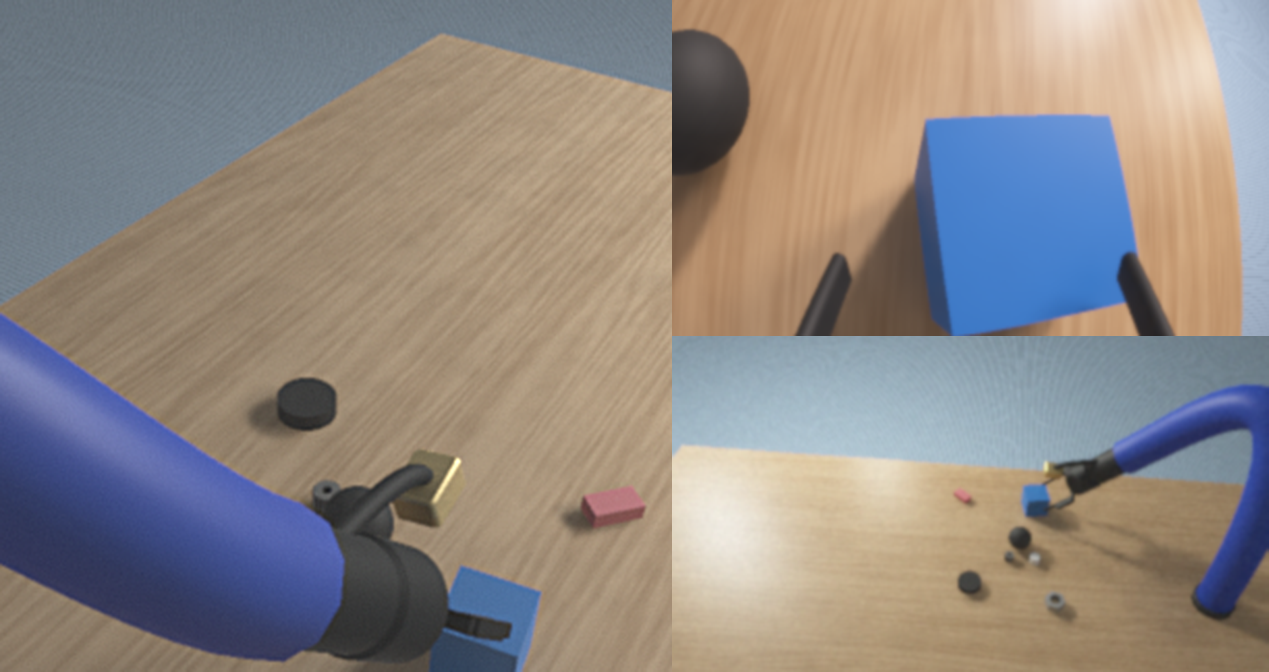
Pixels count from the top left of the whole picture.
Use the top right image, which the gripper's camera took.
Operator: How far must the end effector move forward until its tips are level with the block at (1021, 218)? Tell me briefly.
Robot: Approx. 1.1 cm.
